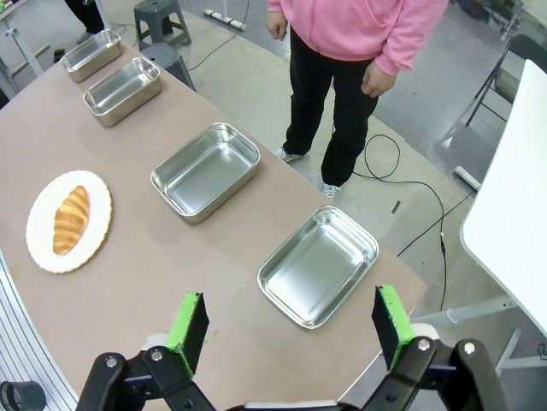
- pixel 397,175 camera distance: 5.5ft.
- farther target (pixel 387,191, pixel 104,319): Pixel 387,191.
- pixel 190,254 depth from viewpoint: 1.7ft.
